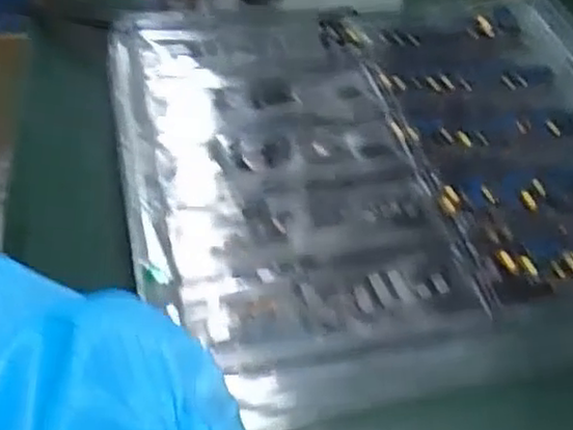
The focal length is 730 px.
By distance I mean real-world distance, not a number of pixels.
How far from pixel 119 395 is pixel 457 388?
156mm

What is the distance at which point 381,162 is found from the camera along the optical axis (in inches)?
13.90

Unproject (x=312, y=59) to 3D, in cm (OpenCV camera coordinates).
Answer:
(1.5, -8.6, 39.8)

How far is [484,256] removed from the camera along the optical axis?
32.9 centimetres

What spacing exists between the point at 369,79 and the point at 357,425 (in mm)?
180

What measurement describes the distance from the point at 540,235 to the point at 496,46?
138mm

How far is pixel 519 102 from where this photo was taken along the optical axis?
0.40 m

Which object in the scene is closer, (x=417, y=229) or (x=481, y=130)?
(x=417, y=229)

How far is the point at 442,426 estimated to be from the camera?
0.32 m

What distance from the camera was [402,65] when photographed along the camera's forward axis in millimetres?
407

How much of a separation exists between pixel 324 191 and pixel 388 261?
0.05 metres

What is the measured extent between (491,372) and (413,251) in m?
0.06

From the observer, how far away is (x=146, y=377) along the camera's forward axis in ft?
0.76

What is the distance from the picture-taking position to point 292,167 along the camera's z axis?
350 millimetres

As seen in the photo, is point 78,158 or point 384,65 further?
point 78,158

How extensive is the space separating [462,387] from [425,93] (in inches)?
6.28

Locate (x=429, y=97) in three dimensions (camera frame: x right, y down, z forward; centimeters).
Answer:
(7.8, -6.5, 39.6)

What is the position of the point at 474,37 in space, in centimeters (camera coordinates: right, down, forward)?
(11.2, -10.5, 42.5)

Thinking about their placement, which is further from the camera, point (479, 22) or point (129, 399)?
point (479, 22)

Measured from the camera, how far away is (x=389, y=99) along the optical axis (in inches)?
15.32

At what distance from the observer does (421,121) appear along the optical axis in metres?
0.38

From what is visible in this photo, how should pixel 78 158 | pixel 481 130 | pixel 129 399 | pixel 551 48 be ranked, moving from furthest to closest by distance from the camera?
pixel 78 158, pixel 551 48, pixel 481 130, pixel 129 399

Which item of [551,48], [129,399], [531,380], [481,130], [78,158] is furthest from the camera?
[78,158]
